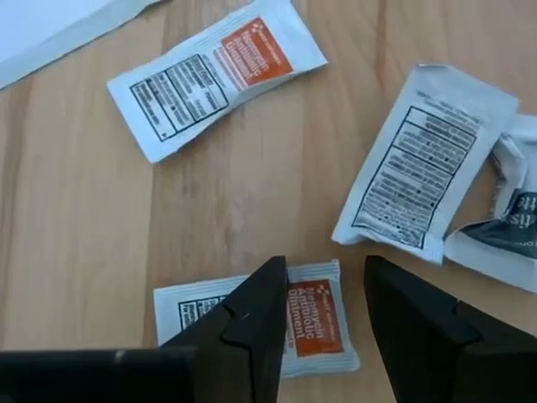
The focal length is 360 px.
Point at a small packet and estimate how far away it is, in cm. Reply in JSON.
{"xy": [507, 246], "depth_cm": 9.8}
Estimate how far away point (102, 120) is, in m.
0.111
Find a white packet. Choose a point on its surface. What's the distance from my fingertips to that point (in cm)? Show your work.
Where the fingertips would meet: at (321, 268), depth: about 11.0 cm
White packet: at (453, 112), depth: about 10.1 cm
Ahead = object depth - fingertip depth = 10.1 - 11.0 = -0.9 cm
Right of the fingertips: about 3.6 cm
Down from the fingertips: about -4.5 cm
Total distance = sqrt(ahead^2 + right^2 + down^2) = sqrt((-0.9)^2 + 3.6^2 + (-4.5)^2) = 5.8 cm
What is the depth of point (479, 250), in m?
0.099
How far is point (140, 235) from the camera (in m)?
0.110
